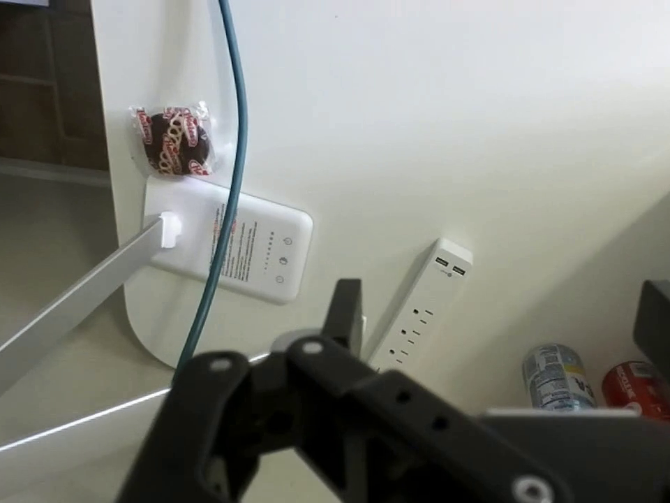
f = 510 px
What width must the gripper clear to close on the dark cake?
[a] 1.0 in
[b] 2.7 in
[c] 1.6 in
Answer: b
